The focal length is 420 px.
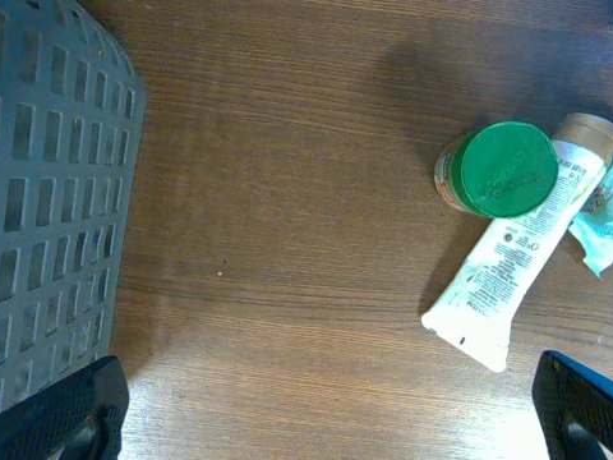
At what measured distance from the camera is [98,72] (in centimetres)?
27.3

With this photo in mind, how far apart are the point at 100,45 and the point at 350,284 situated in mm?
259

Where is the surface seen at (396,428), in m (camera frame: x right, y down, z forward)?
(0.085, 0.186, 0.380)

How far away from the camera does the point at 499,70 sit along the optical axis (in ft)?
1.118

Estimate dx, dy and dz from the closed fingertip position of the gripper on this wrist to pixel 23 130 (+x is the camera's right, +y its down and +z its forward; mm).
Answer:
(-143, -82, 115)

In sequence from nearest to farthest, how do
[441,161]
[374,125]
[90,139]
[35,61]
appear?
[35,61] → [90,139] → [441,161] → [374,125]

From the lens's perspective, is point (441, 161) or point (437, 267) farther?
point (437, 267)

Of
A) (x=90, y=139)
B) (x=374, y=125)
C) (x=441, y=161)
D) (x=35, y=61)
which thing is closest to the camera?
(x=35, y=61)

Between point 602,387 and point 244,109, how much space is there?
0.337m

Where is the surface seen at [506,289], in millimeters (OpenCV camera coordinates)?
(155, 46, 311)

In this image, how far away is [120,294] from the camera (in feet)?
1.279

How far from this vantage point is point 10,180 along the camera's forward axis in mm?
207

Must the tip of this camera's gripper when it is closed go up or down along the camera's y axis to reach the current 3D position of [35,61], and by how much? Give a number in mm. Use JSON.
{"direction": "up", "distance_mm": 116}

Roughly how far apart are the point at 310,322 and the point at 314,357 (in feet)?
0.108

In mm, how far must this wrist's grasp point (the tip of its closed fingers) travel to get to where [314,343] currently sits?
292

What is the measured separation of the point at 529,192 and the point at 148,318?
1.100ft

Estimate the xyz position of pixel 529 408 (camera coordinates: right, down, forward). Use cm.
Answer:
(20.7, 16.5, 36.8)

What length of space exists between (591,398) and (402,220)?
0.961ft

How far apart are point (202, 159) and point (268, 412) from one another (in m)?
0.240

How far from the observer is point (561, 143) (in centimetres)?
30.7

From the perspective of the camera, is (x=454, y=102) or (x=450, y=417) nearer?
(x=454, y=102)

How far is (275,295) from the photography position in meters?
0.377

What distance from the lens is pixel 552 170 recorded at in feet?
0.870

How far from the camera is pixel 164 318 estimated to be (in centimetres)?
38.9

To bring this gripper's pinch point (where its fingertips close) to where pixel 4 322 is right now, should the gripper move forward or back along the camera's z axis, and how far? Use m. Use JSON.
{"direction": "forward", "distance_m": 0.128}

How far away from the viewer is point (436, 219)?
0.358 metres

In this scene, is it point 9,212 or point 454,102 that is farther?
point 454,102
